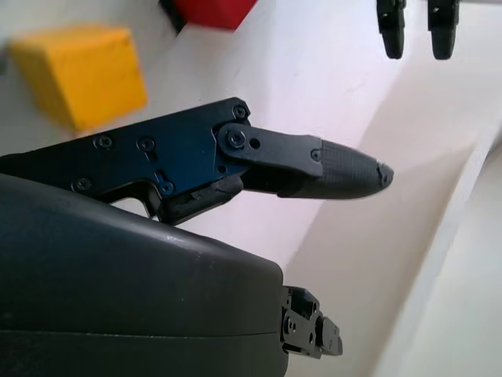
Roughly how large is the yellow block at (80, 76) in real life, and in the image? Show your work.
Real size ≈ 6.5 cm
Opposite edges: (31, 89), (138, 62)
Apparent size = √((138 - 31)² + (89 - 62)²) = 110 px
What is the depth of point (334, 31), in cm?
46.9
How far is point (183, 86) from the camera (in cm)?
28.0
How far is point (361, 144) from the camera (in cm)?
83.1
